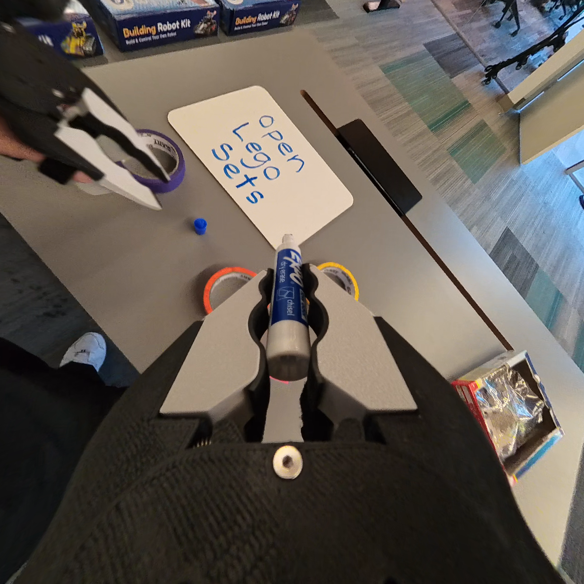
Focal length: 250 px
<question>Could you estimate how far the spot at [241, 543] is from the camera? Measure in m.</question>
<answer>0.040 m</answer>
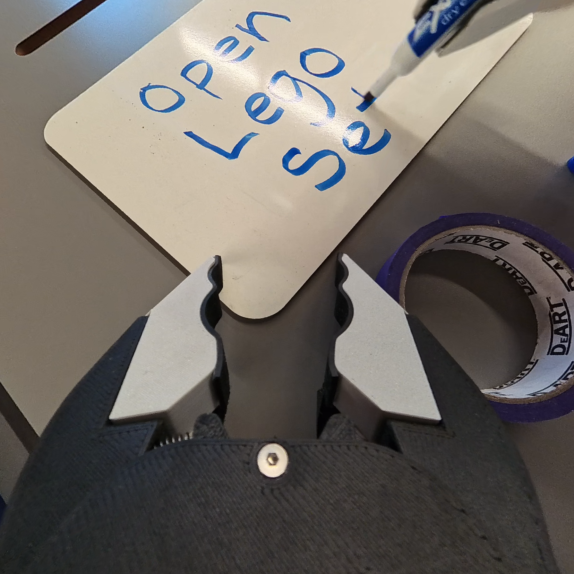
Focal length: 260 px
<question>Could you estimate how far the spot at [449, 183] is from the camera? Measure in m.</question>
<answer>0.164 m</answer>
